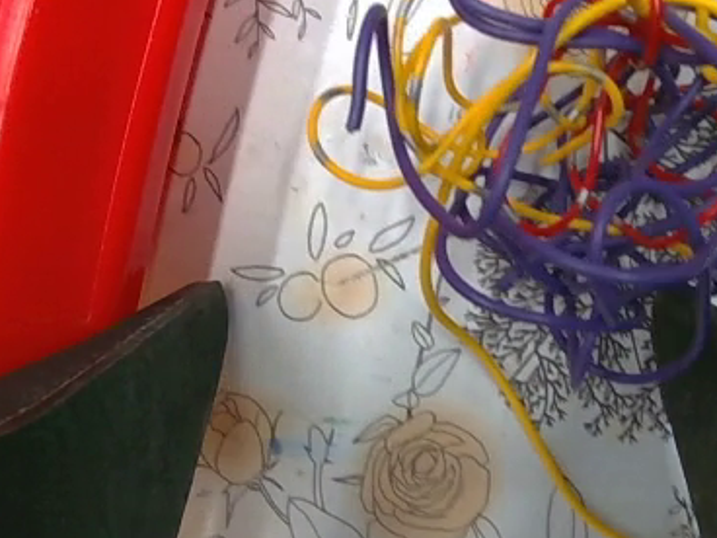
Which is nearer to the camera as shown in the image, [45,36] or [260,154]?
[45,36]

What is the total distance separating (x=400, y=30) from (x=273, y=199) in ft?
0.136

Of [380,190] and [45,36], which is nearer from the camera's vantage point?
[45,36]

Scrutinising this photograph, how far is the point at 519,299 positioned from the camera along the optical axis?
151 millimetres

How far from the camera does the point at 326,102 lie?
0.150 metres

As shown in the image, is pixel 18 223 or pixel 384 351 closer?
pixel 18 223

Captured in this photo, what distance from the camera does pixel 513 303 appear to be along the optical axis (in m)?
0.151

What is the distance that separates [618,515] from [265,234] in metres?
0.091

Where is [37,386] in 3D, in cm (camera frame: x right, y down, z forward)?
(-3.8, 1.4, 9.7)

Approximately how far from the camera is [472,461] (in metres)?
0.156

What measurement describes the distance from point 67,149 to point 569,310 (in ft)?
0.303

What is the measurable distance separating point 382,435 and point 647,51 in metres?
0.092

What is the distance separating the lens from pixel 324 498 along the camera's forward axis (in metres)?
0.161

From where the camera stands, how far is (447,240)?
151 mm

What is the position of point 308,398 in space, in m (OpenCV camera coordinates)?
(-0.010, 0.026, 0.158)

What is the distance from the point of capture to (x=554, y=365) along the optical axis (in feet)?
0.499

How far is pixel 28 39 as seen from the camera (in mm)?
108

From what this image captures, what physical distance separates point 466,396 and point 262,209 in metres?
0.055

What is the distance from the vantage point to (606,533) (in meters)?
0.155

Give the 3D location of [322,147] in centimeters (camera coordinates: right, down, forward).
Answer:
(-0.7, -2.4, 15.1)
